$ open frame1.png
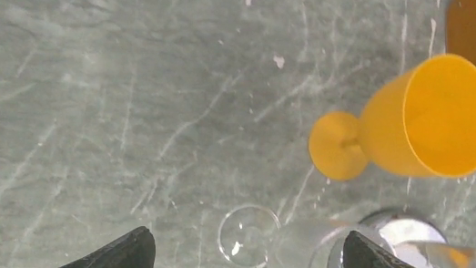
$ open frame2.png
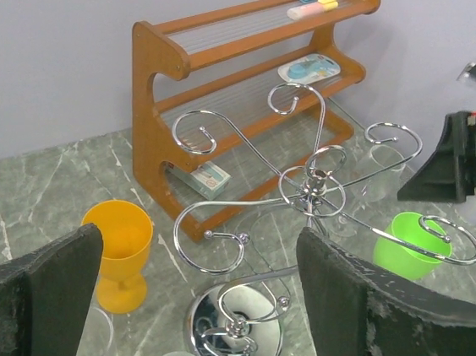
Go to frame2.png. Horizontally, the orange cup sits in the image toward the left.
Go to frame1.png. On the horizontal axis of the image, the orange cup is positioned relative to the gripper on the right.
